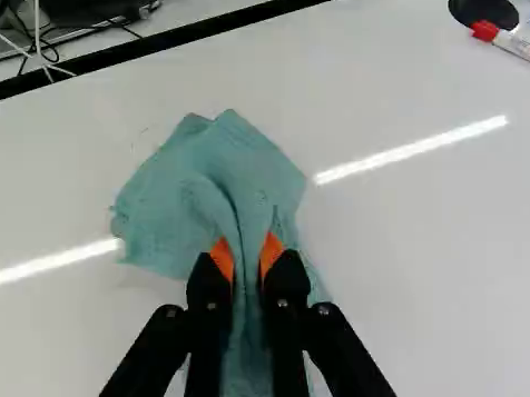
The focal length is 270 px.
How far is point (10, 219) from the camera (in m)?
0.269
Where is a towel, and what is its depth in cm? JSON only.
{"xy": [218, 181], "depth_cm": 17.8}
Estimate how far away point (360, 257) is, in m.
0.233
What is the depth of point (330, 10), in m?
0.358
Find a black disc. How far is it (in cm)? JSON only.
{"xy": [471, 5], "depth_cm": 34.3}
